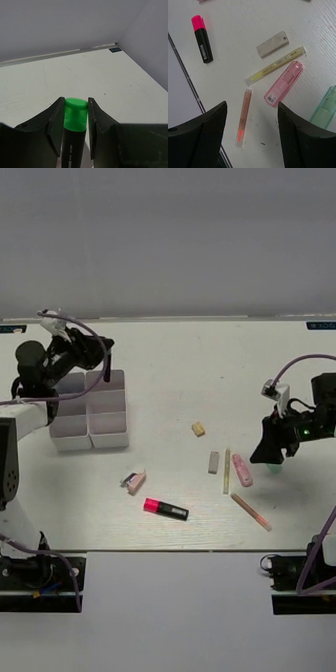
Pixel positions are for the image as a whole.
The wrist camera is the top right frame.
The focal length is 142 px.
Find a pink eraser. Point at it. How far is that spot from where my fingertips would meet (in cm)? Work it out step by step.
Where the fingertips would meet: at (252, 104), depth ≈ 14.9 cm
Pink eraser: at (283, 84), depth ≈ 22.9 cm
Forward = object depth - fingertip depth = 22.9 - 14.9 = 8.0 cm
Right of the fingertips ≈ 4.8 cm
Down from the fingertips ≈ -2.4 cm
Total distance = √(forward² + right² + down²) = √(8.0² + 4.8² + (-2.4)²) = 9.6 cm
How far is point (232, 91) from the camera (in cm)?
29.3
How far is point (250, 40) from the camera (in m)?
0.27
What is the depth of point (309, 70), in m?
0.22
